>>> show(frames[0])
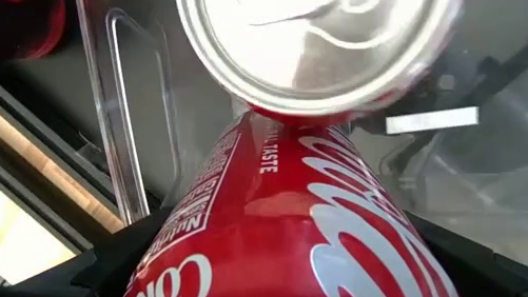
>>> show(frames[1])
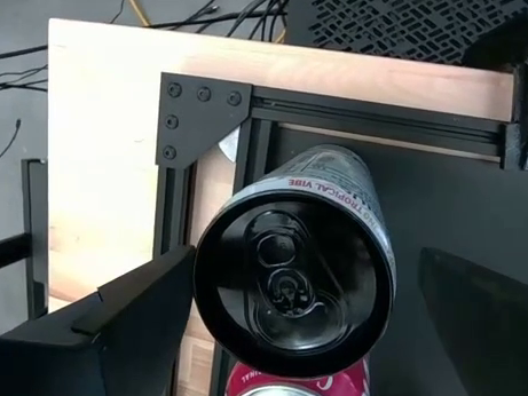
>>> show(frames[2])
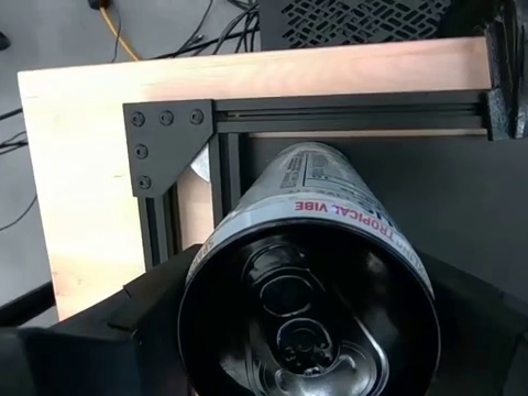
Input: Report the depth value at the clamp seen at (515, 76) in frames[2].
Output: I'd estimate 15.8 cm.
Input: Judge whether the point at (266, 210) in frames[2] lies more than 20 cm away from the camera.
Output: nope
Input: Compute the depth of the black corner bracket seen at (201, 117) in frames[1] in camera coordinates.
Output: Close to 23.3 cm.
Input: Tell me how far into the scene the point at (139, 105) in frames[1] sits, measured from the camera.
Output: The depth is 26.5 cm.
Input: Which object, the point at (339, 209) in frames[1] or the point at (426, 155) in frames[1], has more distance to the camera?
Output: The point at (426, 155) in frames[1], it's more distant.
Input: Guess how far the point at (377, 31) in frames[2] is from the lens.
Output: Estimated at 43.7 cm.
